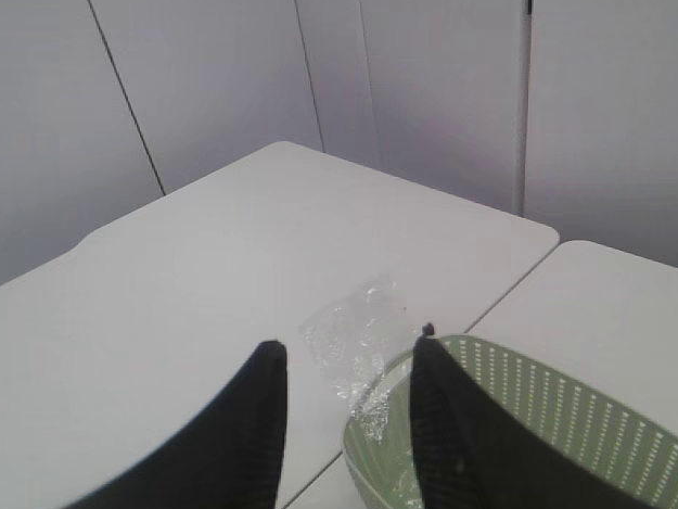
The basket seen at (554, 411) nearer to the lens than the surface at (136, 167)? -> yes
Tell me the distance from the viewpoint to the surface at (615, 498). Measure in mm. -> 65 millimetres
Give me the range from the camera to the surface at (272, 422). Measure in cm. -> 10 centimetres
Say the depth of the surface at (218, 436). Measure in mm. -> 81 millimetres
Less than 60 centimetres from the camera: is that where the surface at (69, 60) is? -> no
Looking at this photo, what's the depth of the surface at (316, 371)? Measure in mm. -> 548 millimetres
